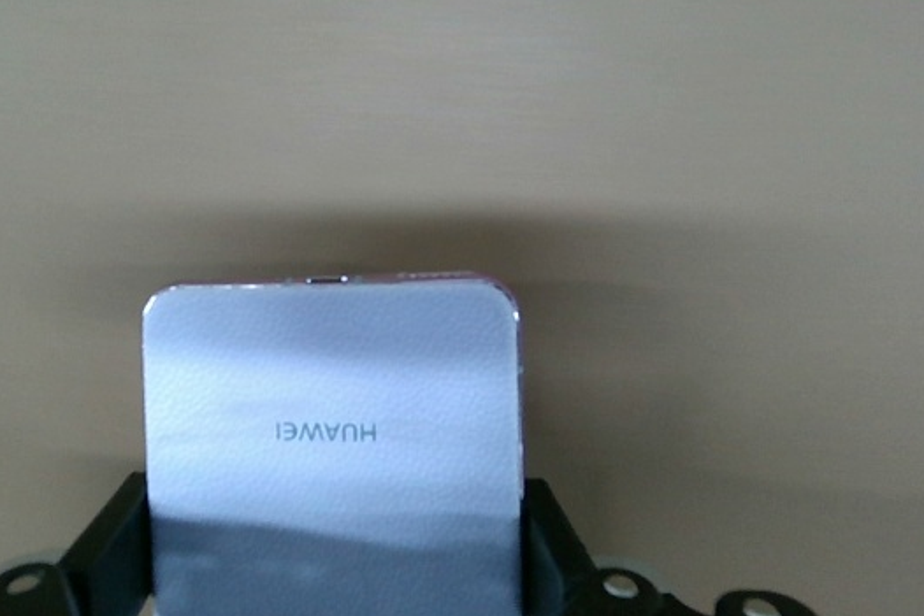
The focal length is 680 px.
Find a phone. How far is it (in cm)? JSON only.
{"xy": [334, 460], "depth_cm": 12.4}
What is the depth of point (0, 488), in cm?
18.5
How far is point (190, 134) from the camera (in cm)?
16.8
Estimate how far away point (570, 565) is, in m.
0.114
